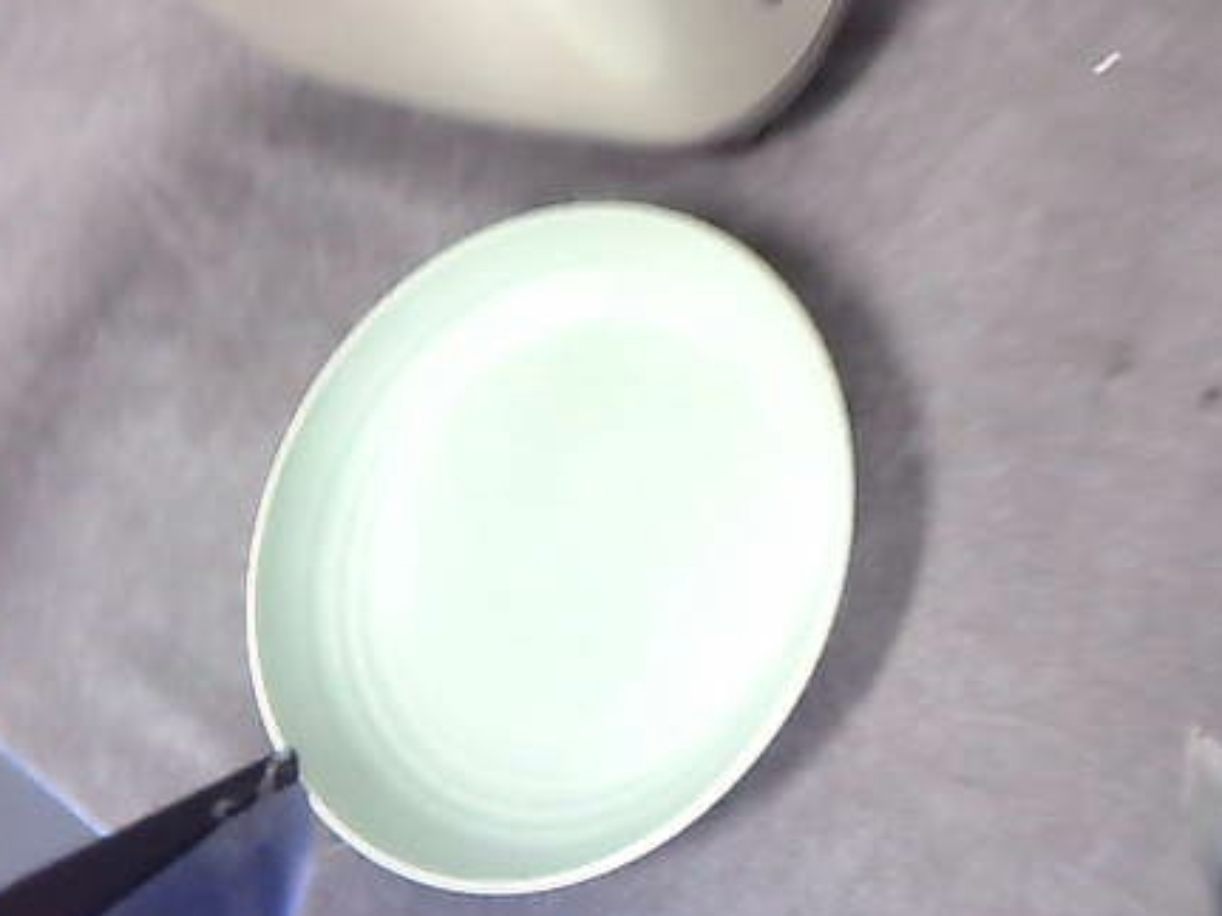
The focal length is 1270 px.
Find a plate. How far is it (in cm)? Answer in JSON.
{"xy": [554, 548], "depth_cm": 37.9}
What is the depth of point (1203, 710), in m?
0.29
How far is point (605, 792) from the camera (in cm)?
34.5
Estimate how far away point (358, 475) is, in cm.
40.8
